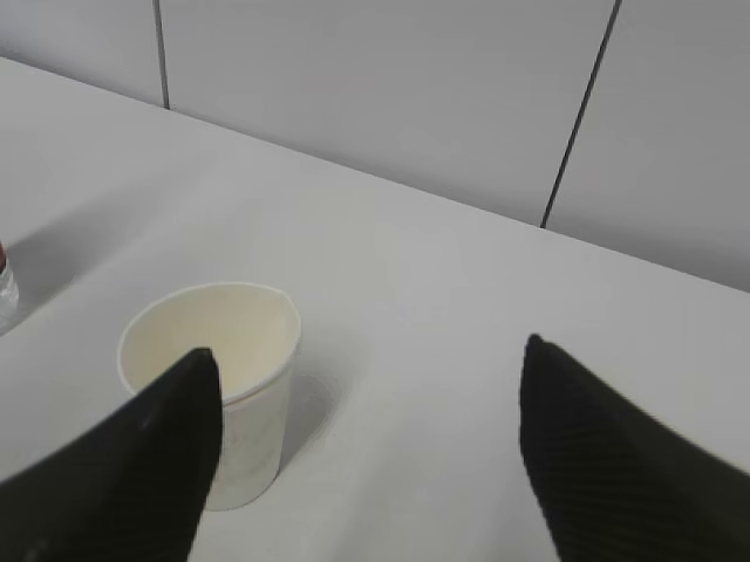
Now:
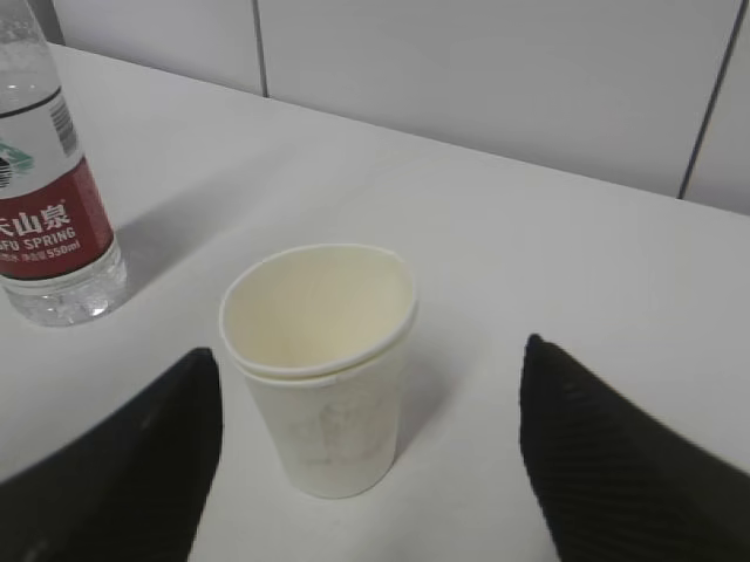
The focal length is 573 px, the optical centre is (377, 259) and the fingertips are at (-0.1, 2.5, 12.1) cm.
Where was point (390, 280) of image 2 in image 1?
[278, 317]
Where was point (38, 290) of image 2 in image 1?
out of view
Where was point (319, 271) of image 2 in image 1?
[213, 307]
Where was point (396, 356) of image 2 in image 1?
[281, 386]
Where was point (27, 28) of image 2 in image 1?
out of view
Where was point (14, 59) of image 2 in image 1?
out of view
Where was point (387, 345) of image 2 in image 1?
[274, 378]
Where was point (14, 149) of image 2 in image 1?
out of view
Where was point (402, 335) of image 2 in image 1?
[287, 368]
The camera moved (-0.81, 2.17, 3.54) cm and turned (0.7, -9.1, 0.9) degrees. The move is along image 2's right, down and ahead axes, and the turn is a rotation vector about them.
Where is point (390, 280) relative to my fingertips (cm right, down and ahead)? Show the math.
In image 1: (278, 317)
Lens distortion: small
Without the rotation = (278, 317) rotated by (-0.7, 9.1, -0.9) degrees = (371, 324)
Disparity in y = 324 - 280 = 44 px
Pixels from centre = 324 - 259 = 65 px
Depth = (focal length × move down - pixels from centre × move ahead) / disparity = (573 × 2.17 - 65 × 3.54) / 44 = (1243.41 - 230.1) / 44 = 1013.31 / 44 = 23.0 cm
Right of the camera = (x - centre x) × depth / focal length = (390 - 377) × 23.0 / 573 = 0.5 cm
Down from the camera = (y - centre y) × depth / focal length = (280 - 259) × 23.0 / 573 = 0.8 cm
Offset = (right, down, depth) - fingertips = (0.5, 0.8, 23.0) - (-0.1, 2.5, 12.1) = (0.6, -1.7, 10.9) cm
Between the fingers? no
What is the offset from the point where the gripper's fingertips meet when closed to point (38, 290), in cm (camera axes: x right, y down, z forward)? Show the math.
In image 1: out of view, so can't triangulate
Estimated depth ≈ 31.5 cm
Right of the camera ≈ -18.4 cm
Down from the camera ≈ 1.7 cm
Offset = (right, down, depth) - fingertips = (-18.4, 1.7, 31.5) - (-0.1, 2.5, 12.1) = (-18.3, -0.8, 19.4) cm
Between the fingers? no
